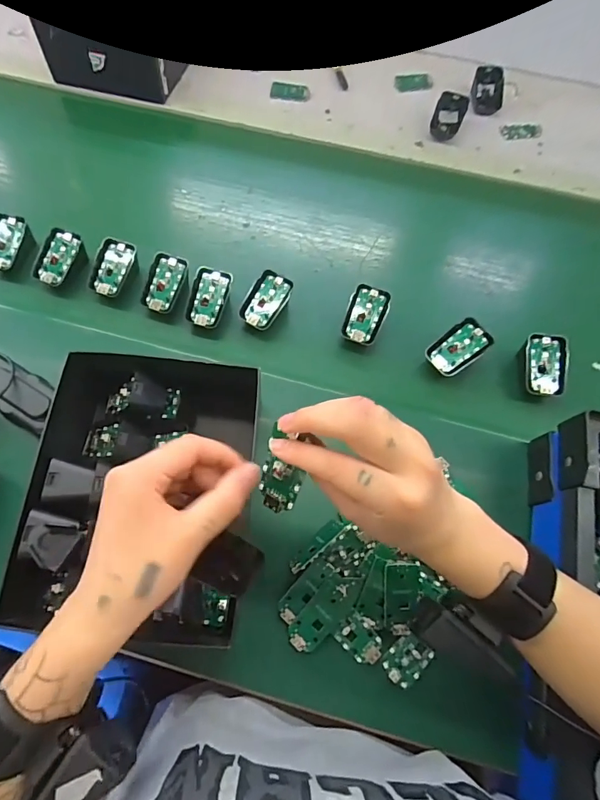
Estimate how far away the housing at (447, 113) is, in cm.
66.7
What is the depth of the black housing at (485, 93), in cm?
70.5
